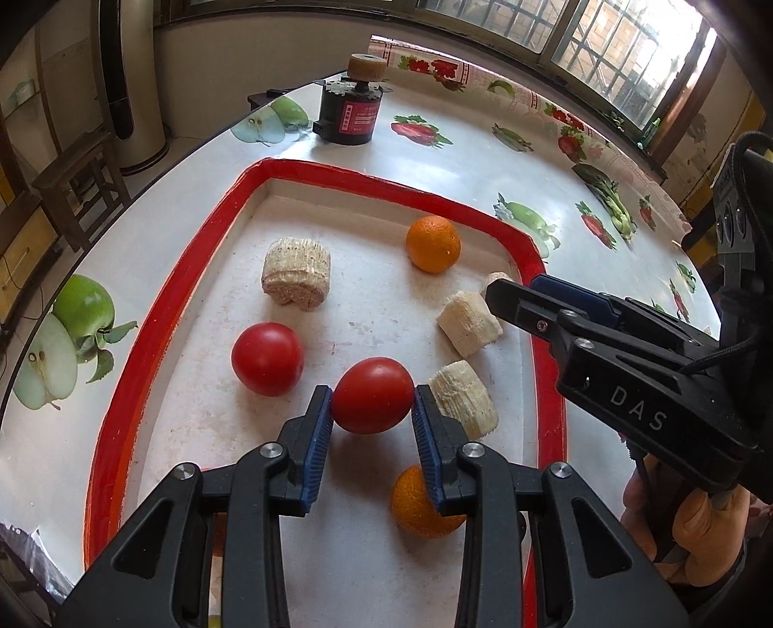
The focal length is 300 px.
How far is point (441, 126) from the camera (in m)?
0.33
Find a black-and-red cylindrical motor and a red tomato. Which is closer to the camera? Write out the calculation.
Black-and-red cylindrical motor: pixel (349, 108), depth ≈ 22.1 cm
Red tomato: pixel (373, 395), depth ≈ 10.4 cm
Depths: 10.4 < 22.1
Closer: red tomato
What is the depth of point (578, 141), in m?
0.41
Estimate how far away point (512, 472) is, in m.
0.07
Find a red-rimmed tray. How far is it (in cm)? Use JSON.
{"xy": [160, 309], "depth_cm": 11.1}
